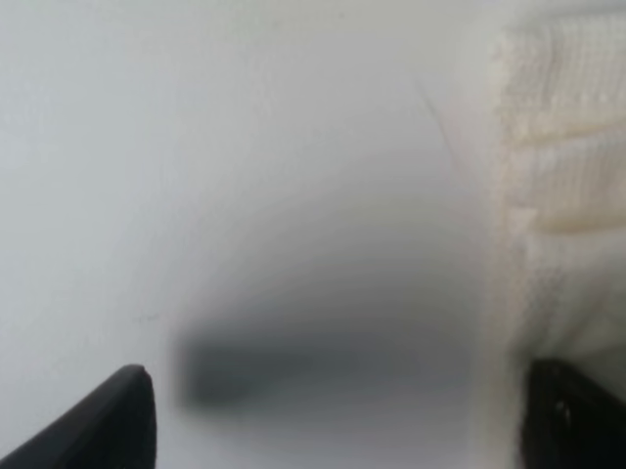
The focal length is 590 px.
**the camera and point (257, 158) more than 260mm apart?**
No.

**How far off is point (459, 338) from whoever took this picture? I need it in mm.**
114

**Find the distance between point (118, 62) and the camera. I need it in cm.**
10.3

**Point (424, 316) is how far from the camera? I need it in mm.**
114

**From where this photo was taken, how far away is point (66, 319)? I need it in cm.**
12.1

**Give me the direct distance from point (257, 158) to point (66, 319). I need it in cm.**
5.2

